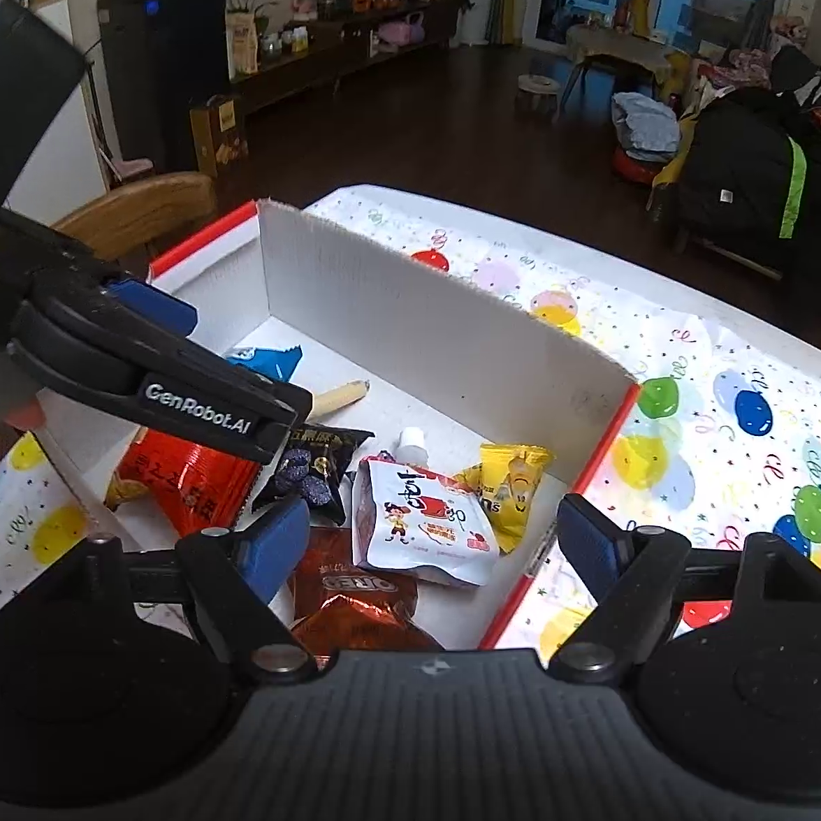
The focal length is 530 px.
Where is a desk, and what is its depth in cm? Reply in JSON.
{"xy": [753, 443], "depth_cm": 36.3}
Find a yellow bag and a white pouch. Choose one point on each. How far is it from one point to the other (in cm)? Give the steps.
Yellow bag: pixel (509, 479), depth ≈ 29.1 cm
White pouch: pixel (422, 517), depth ≈ 25.8 cm
Difference across the image ≈ 5.0 cm
Depth difference = 29.1 - 25.8 = 3.3 cm
Total distance = sqrt(difference across the image^2 + depth difference^2) = sqrt(5.0^2 + 3.3^2) = 6.0 cm
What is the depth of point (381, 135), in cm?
236.6
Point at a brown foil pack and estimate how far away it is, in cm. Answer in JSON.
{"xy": [355, 604], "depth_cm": 22.1}
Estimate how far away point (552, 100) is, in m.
2.782
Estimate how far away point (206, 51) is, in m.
1.728
